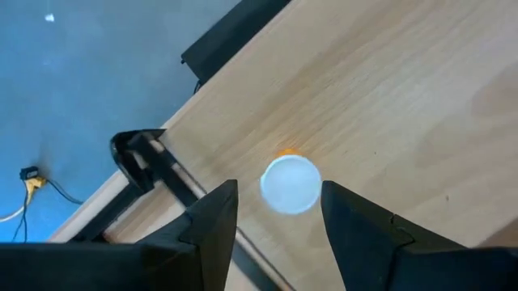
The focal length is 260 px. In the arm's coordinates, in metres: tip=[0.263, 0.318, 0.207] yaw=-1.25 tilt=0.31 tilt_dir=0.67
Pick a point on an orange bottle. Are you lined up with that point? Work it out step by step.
Orange bottle: at (289, 185)
Where the gripper would land: (285, 189)
Offset right in the picture ~ 0.002 m
Offset up in the picture ~ 0.003 m
Picture right, in the arm's axes = (cos(yaw), sin(yaw)) = (cos(-1.25), sin(-1.25)) = (0.315, -0.949)
Picture up, in the arm's axes = (-sin(yaw), cos(yaw)) = (0.949, 0.315)
Move = offset right * picture right + offset up * picture up = 0.002 * (0.315, -0.949) + 0.003 * (0.949, 0.315) = (0.003, -0.001) m
New position = tip + move = (0.263, 0.318) + (0.003, -0.001) = (0.266, 0.317) m
Length of the move = sqrt(0.003**2 + (-0.001)**2) = 0.003 m
Lined up (within 0.02 m)? 0.003 < 0.02, so yes
